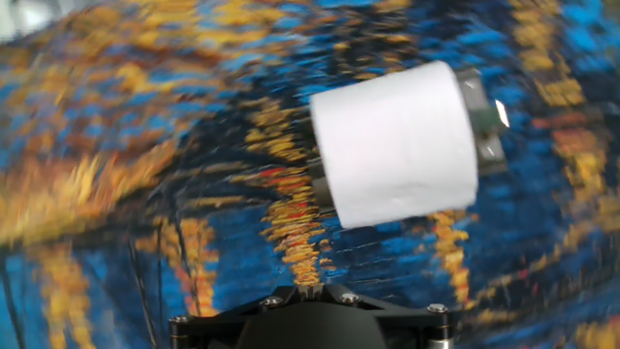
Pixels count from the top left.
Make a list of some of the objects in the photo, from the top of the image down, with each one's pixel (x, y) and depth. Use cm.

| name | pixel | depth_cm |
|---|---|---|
| dark metallic device | [487, 120] | 37.1 |
| white paper roll | [401, 144] | 32.0 |

